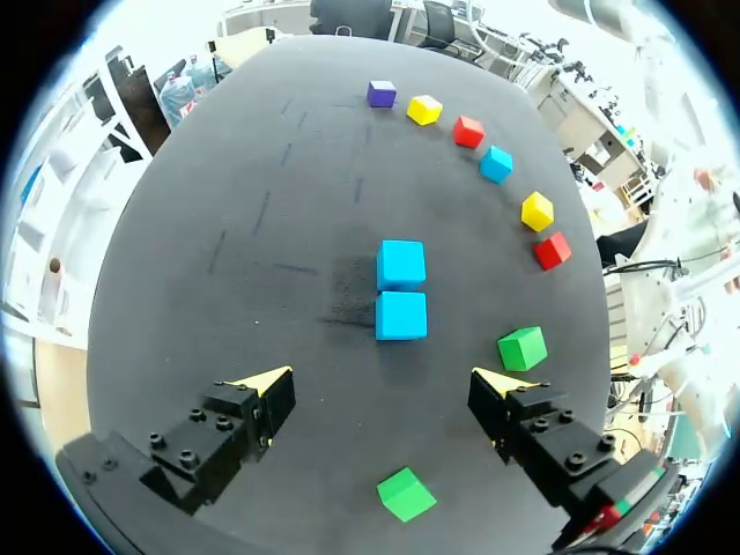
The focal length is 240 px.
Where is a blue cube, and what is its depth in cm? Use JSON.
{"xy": [399, 311], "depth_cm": 16.1}
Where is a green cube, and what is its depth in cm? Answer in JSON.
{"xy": [523, 347], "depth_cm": 16.9}
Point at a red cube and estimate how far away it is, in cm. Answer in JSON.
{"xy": [468, 132], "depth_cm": 24.6}
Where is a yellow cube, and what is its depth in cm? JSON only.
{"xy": [424, 110], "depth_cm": 24.5}
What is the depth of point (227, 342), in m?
0.158
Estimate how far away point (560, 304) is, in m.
0.225
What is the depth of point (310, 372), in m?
0.165
